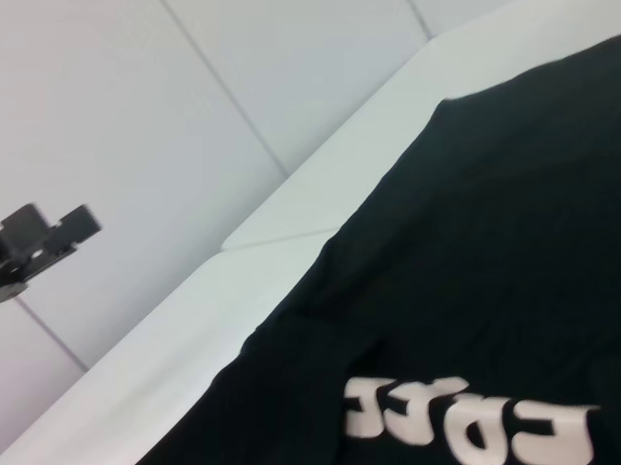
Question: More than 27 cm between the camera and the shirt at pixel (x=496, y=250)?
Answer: yep

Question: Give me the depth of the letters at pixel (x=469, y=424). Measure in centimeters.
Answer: approximately 28.7 cm

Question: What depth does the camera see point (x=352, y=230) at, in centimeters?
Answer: approximately 59.4 cm

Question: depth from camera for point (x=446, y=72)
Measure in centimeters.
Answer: approximately 89.6 cm

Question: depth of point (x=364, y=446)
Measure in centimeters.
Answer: approximately 33.2 cm

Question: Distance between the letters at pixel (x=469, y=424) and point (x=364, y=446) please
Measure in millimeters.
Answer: approximately 66 mm

